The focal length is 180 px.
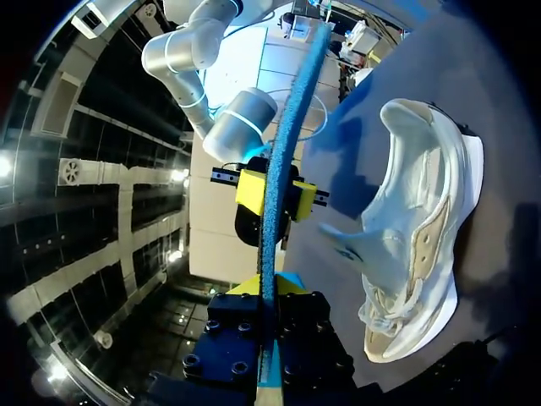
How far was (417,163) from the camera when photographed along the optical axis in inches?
5.43

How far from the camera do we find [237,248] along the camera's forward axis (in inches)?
99.84

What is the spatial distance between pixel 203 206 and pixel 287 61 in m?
2.371

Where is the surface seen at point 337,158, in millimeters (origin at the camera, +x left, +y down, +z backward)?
(-203, -144, -489)

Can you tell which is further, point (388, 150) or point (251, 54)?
point (251, 54)

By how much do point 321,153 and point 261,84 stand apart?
1916 mm

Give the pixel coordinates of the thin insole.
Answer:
(292,109)

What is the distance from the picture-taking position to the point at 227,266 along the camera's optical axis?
259.4cm

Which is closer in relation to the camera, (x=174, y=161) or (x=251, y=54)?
(x=251, y=54)

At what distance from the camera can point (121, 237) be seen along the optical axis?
3808mm

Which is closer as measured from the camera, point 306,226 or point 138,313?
point 306,226

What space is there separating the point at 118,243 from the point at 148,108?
396.0cm

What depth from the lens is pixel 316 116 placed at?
6.570 ft

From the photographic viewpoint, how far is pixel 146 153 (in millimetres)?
4504

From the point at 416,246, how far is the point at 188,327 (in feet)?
25.253

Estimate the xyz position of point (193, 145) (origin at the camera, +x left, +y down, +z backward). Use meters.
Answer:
(0.955, -0.781, -2.007)

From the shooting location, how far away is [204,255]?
2.539 meters

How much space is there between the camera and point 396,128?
0.121 metres
